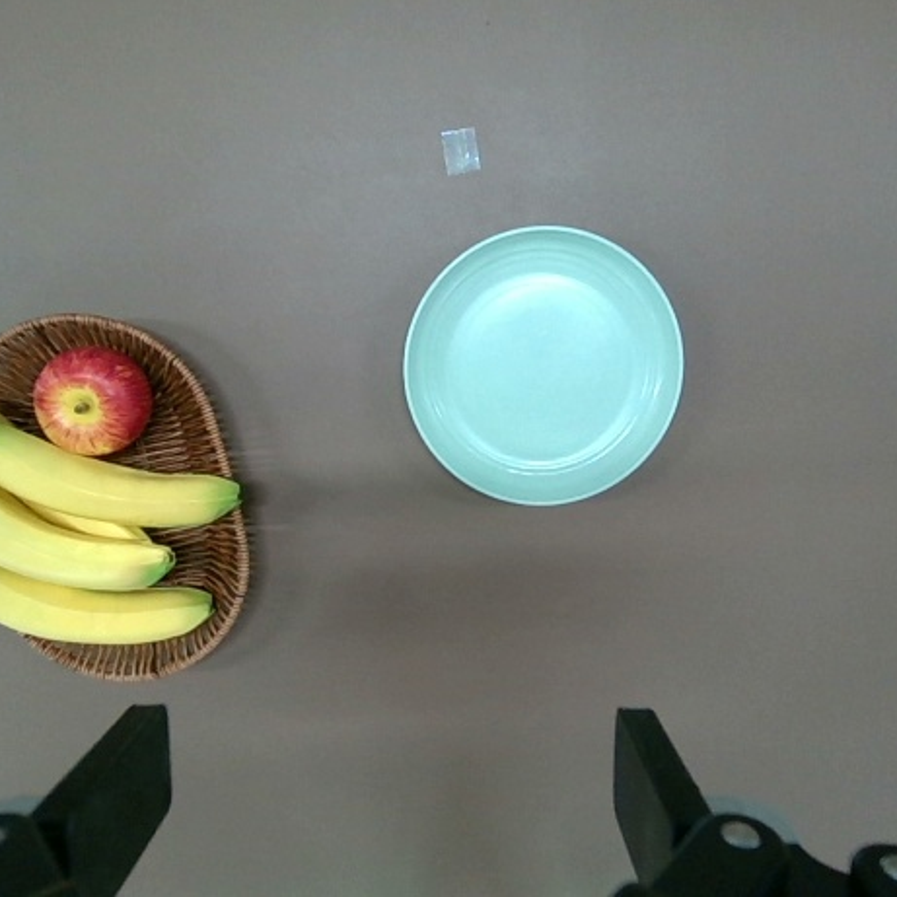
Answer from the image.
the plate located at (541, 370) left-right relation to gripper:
Right
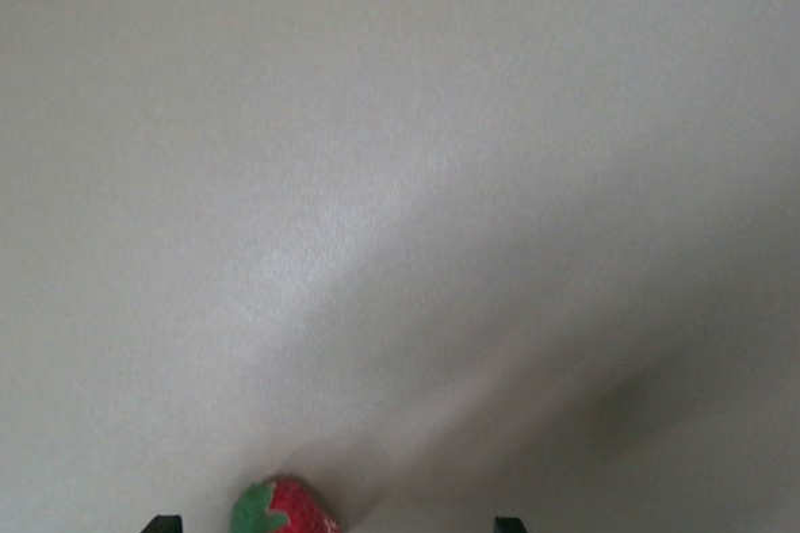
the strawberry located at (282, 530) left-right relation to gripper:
Left
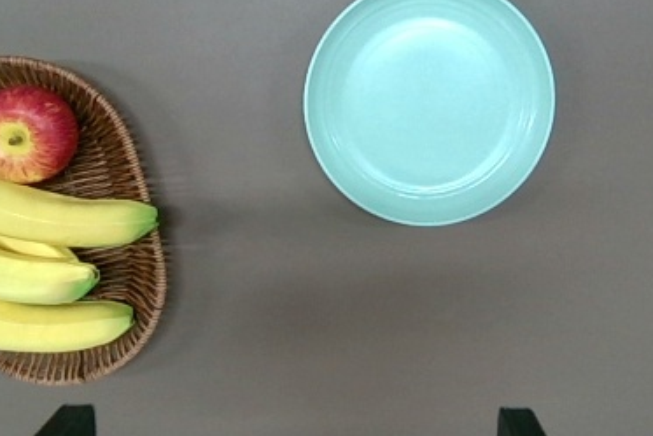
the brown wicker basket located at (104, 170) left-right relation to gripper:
Left
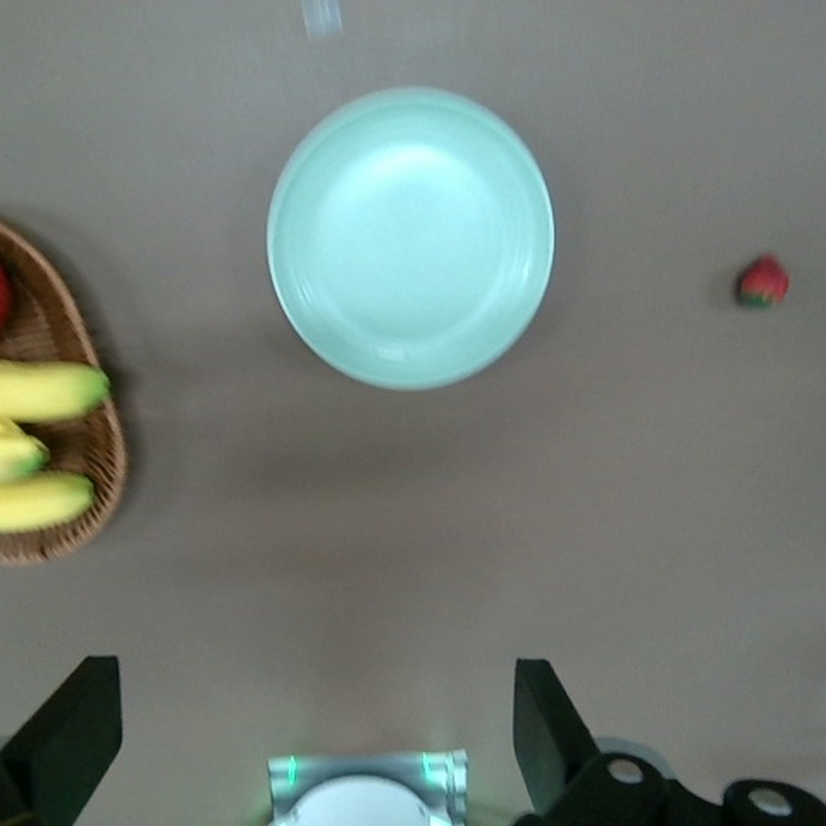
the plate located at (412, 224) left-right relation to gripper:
Right
